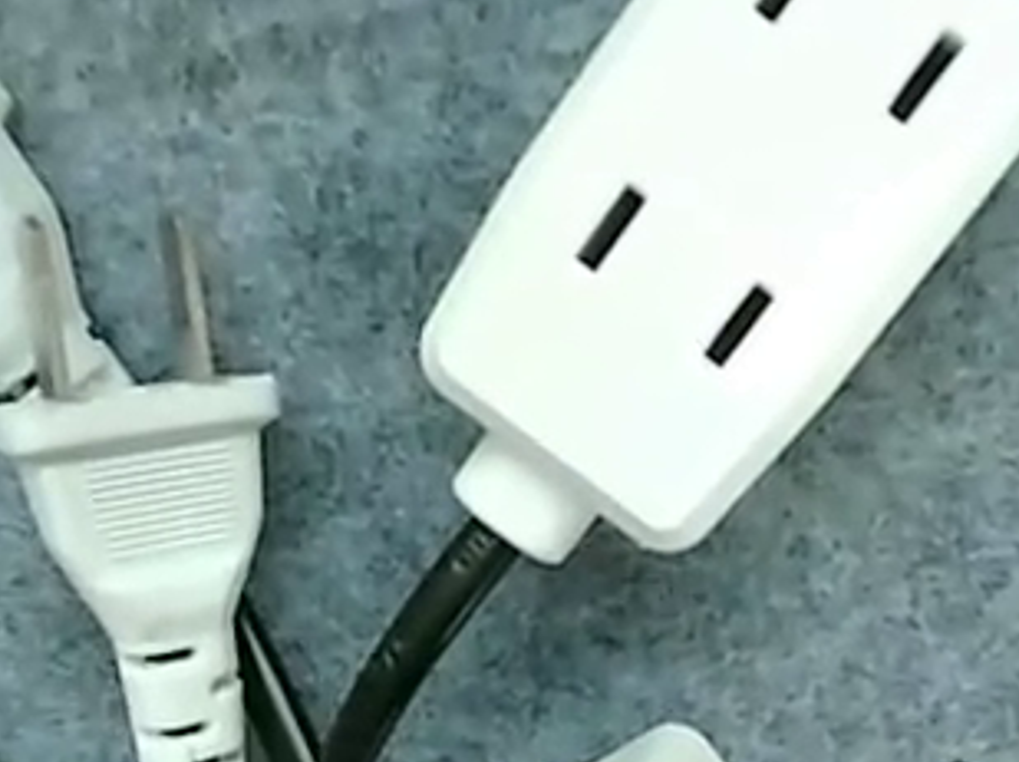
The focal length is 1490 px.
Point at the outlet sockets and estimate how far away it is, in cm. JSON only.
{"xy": [737, 176], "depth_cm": 10.7}
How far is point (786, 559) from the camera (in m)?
0.14
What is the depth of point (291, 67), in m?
0.13
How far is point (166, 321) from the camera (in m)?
0.14
